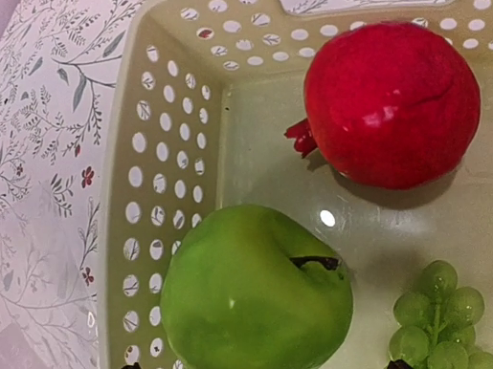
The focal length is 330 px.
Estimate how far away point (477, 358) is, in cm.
10.7
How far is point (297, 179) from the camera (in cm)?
17.5
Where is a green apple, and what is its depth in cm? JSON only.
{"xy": [258, 294], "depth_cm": 9.8}
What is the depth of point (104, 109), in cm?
24.0
